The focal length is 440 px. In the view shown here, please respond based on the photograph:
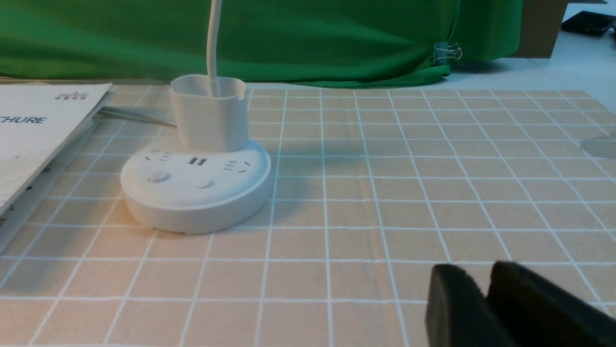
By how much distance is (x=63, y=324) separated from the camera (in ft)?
0.950

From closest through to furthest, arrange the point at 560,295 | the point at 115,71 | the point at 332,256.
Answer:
1. the point at 560,295
2. the point at 332,256
3. the point at 115,71

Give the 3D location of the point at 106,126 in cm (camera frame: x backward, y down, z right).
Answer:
(-51.7, -6.1, -23.8)

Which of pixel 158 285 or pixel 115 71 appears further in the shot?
pixel 115 71

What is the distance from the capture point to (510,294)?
0.110m

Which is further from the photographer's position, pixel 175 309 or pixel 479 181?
pixel 479 181

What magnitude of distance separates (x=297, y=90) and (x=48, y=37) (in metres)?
0.346

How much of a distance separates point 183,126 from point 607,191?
1.355 feet

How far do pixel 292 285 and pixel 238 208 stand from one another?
8.5cm

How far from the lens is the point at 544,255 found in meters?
0.352

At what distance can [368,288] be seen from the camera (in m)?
0.319

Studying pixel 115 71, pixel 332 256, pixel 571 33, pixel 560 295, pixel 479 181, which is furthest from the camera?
pixel 571 33

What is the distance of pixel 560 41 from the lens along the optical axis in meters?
0.812

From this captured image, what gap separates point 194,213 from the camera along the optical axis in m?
0.351

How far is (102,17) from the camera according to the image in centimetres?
59.0

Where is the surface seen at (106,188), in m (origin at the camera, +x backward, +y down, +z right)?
(-0.415, 0.010, -0.191)

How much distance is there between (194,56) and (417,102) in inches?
12.43

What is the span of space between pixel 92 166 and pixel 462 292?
429mm

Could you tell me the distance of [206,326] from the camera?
0.290m

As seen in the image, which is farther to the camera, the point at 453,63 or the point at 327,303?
the point at 453,63

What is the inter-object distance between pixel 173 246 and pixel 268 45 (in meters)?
0.358

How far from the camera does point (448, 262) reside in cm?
34.4

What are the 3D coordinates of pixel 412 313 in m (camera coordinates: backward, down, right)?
(-0.302, 0.094, 0.072)
